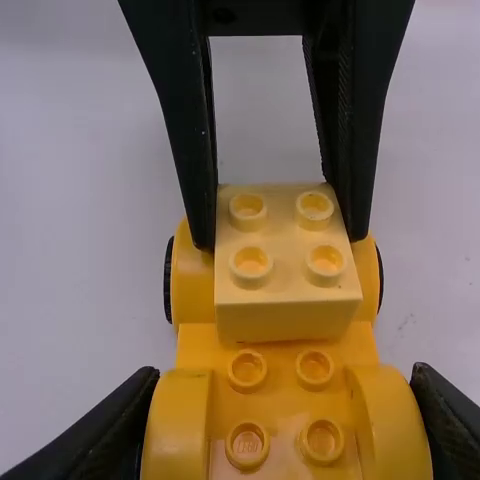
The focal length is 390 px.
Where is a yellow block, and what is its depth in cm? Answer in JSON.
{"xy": [285, 275], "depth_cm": 8.9}
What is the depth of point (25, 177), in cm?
16.2
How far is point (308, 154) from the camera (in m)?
0.18
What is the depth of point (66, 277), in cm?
13.2
